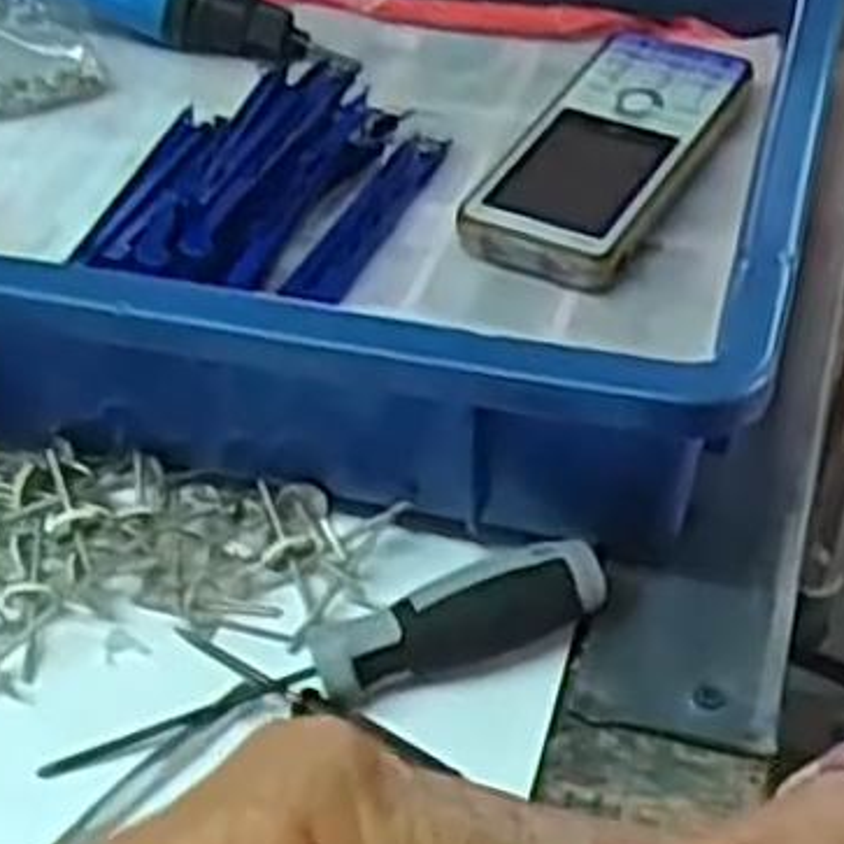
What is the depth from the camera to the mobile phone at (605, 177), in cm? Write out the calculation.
Edge pixels: (687, 42), (516, 272)
Real size parallel to the image plane ≈ 9.7 cm
Size in the image = √((687 - 516)² + (272 - 42)²) = 287 px
Focal length ≈ 1470 px
Depth = focal length × real size / size in the image = 1470 × 9.7 / 287 = 49.7 cm
